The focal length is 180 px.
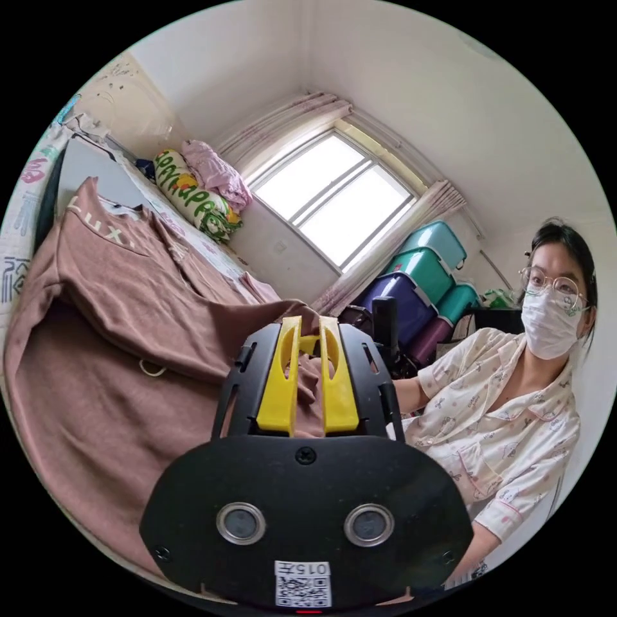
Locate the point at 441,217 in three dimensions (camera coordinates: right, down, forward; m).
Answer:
(1.619, -1.195, 1.665)

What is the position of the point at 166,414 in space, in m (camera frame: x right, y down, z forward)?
(-0.142, 0.097, 0.127)

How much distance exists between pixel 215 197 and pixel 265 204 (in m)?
0.690

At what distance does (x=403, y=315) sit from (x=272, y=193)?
7.142ft

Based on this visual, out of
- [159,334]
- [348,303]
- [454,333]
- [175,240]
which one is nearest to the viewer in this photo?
[159,334]

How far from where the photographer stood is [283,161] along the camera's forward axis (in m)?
1.931

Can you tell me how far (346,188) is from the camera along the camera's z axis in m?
2.054

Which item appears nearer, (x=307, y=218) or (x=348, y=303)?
(x=348, y=303)

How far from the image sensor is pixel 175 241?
0.460 metres

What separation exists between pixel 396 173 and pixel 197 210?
8.830 ft

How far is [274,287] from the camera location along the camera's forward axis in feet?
6.251

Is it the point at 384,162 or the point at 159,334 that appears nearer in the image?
the point at 159,334

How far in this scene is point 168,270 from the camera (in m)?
0.337

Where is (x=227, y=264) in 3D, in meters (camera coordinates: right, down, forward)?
(-0.537, -0.332, 1.086)

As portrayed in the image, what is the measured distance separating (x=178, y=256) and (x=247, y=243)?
158.4cm

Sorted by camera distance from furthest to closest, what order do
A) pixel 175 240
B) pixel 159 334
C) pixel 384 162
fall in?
pixel 384 162, pixel 175 240, pixel 159 334

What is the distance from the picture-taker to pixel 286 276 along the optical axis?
1899 mm

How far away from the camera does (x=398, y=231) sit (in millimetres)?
1690

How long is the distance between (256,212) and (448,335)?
223.6 centimetres

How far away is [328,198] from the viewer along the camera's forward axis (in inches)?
80.38

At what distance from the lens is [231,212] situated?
1520 mm

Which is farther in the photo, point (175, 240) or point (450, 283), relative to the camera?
point (450, 283)

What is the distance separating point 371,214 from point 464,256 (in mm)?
1291
